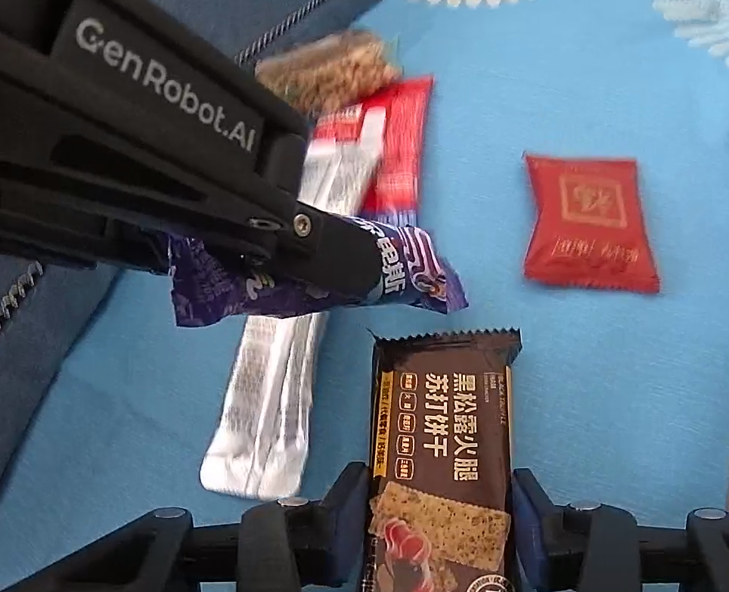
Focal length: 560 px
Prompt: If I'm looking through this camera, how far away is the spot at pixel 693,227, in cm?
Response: 22.8

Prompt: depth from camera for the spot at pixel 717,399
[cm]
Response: 17.8

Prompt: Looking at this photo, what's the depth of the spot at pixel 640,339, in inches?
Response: 7.8

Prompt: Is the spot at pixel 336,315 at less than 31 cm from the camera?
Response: yes

